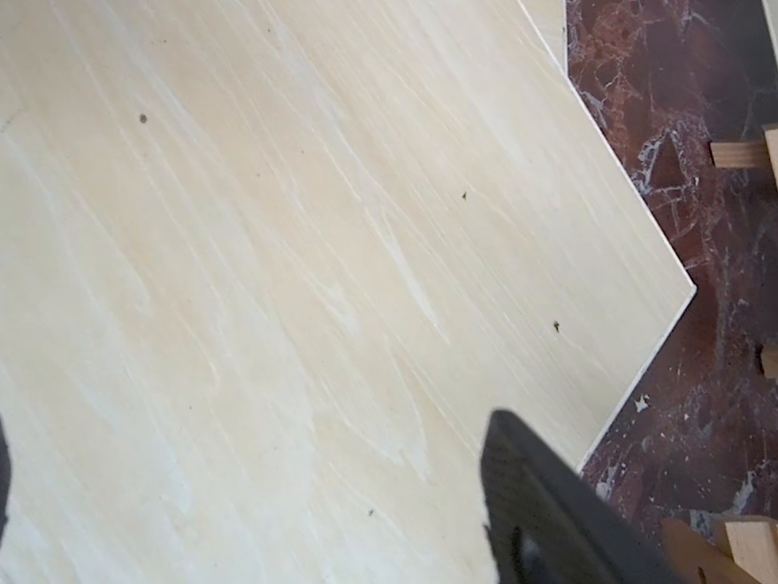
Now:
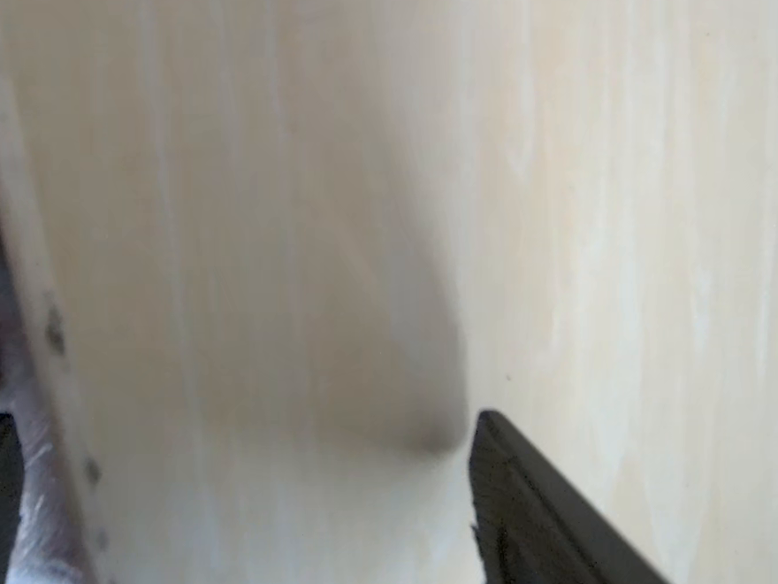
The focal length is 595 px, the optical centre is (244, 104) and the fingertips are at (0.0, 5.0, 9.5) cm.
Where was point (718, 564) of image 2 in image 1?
[455, 447]
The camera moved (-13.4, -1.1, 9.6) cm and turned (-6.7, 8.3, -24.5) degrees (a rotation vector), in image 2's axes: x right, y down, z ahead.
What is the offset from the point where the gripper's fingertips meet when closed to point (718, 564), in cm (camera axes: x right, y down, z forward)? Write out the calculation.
Same point in image 1: (455, 447)
Lens distortion: small
With the camera's turn undone = (455, 447) rotated by (6.7, -8.3, 24.5) degrees = (223, 389)
Shift in x = 223 − 718 = -495 px
Pixels from centre = 223 − 244 = -21 px
Depth = (focal length × move right − pixels from centre × move ahead) / shift = (595 × (-13.4) − (-21) × 9.6) / (-495) = (-7973 − (-201.6)) / (-495) = -7771.4 / (-495) = 15.7 cm
Right of the camera ≈ 12.6 cm
Down from the camera ≈ 11.4 cm
Offset = (right, down, depth) − fingertips = (12.6, 11.4, 15.7) − (0.0, 5.0, 9.5) = (12.6, 6.4, 6.2) cm
If I closed now, would that point be between the fingertips? no
